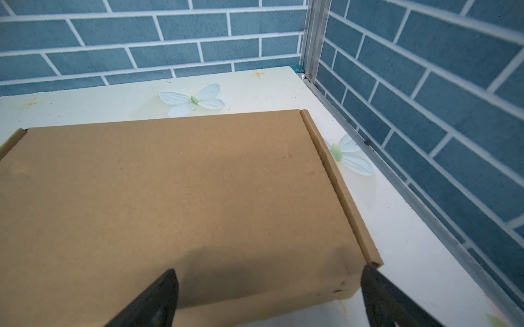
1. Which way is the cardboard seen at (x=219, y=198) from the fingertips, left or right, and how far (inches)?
Left by 1.3 in.
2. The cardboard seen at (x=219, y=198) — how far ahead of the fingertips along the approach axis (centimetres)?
Approx. 5.4 cm.
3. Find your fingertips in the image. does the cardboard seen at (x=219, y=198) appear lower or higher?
Higher.
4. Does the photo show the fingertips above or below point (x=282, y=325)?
Above.
